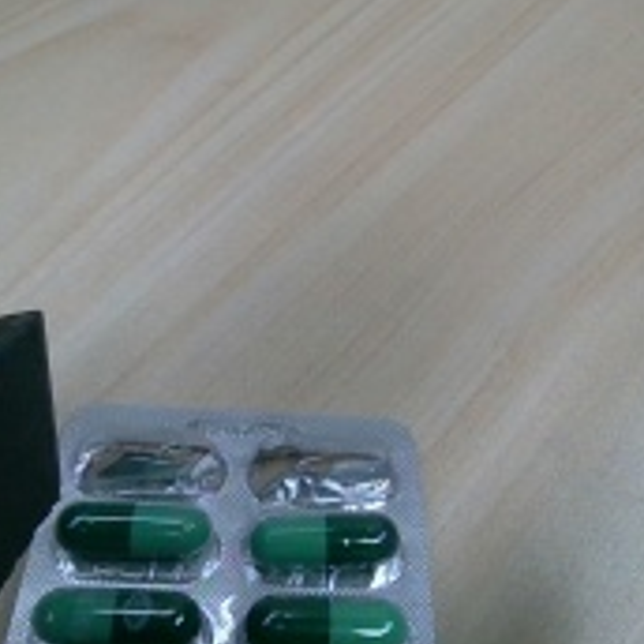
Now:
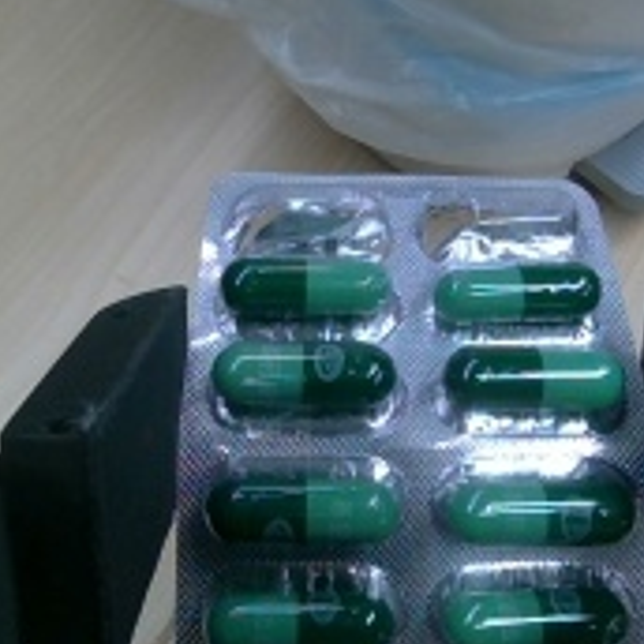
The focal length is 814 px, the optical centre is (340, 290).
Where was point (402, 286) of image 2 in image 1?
moved
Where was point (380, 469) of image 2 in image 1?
moved
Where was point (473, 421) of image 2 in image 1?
moved
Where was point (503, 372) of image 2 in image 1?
moved
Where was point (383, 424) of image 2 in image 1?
moved
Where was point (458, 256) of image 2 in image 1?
moved
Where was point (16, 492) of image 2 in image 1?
on the gripper
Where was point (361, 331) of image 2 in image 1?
moved
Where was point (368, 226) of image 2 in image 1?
moved
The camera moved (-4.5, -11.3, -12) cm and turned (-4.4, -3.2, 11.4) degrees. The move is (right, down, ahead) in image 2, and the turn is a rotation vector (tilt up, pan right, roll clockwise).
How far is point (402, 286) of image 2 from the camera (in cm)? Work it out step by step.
In image 1: it moved, so can't triangulate
Estimated depth ≈ 9.0 cm
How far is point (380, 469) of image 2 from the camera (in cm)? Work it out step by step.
In image 1: it moved, so can't triangulate
Estimated depth ≈ 8.0 cm
